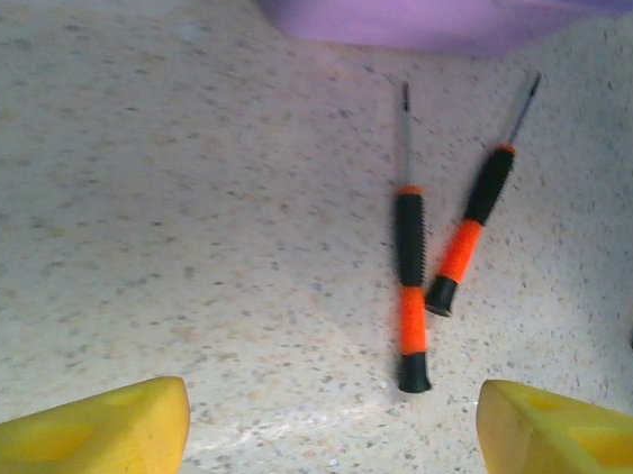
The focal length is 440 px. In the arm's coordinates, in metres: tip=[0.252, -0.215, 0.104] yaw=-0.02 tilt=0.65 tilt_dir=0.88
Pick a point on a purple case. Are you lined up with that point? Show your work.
Purple case: pixel (487, 15)
Spot straight below the gripper: (234, 331)
Gap right in the image ≈ 0.083 m
Gap up in the image ≈ 0.123 m
Image right, in the arm's axes = (cos(yaw), sin(yaw)) = (cos(-0.02), sin(-0.02)) = (1.000, -0.020)
Image up, in the arm's axes = (-sin(yaw), cos(yaw)) = (0.020, 1.000)
Move = gap right · image right + gap up · image up = 0.083 · (1.000, -0.020) + 0.123 · (0.020, 1.000) = (0.085, 0.121) m
Target = tip + move = (0.252, -0.215) + (0.085, 0.121) = (0.337, -0.094) m
Length of the move = √(0.085² + 0.121²) = 0.148 m
Lined up (within 0.02 m)? 0.148 ≥ 0.02, so no
